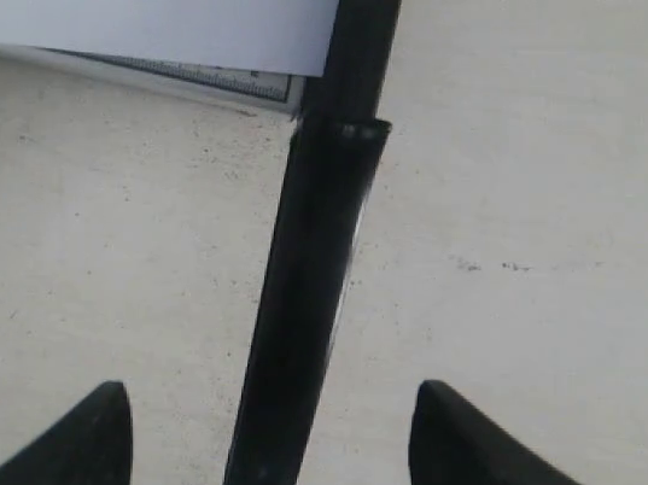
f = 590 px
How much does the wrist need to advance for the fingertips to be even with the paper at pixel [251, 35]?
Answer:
7.0 cm.
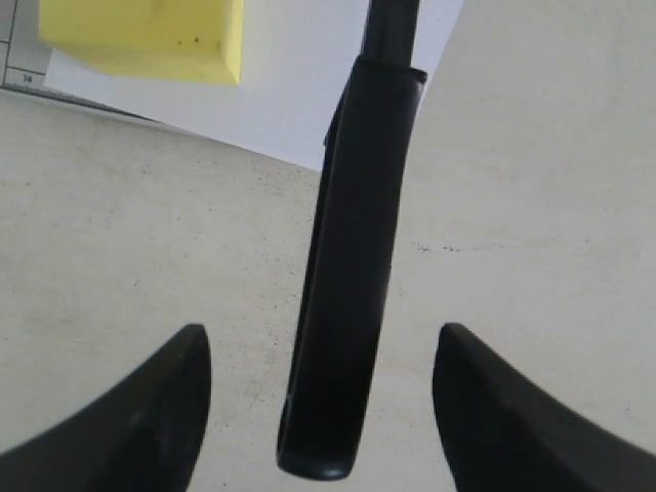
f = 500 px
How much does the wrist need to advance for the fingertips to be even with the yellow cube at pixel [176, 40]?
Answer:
8.2 cm.
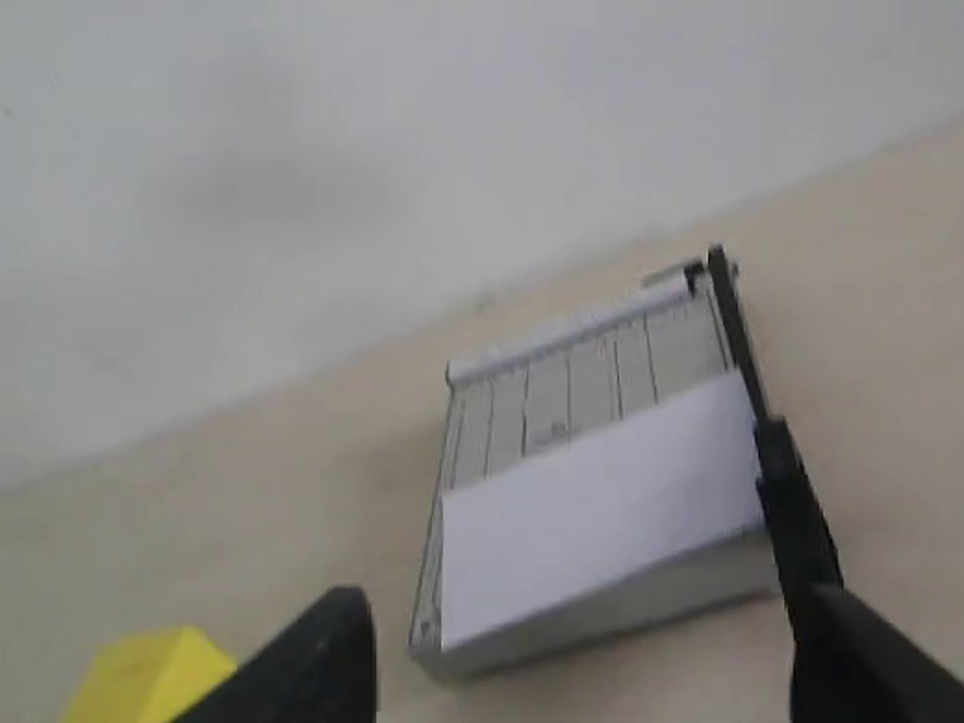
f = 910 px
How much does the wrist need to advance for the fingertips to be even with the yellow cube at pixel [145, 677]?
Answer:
26.9 cm.
